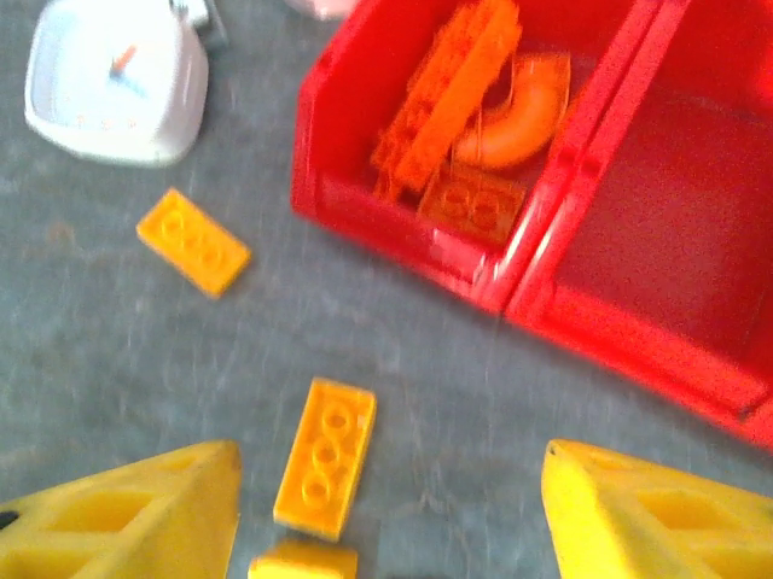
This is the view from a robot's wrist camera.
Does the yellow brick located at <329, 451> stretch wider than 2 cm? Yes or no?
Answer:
yes
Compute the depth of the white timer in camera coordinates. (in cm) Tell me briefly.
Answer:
That's 27.5 cm.
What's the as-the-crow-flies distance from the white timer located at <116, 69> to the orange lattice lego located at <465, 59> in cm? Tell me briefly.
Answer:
Best guess: 20.4 cm.
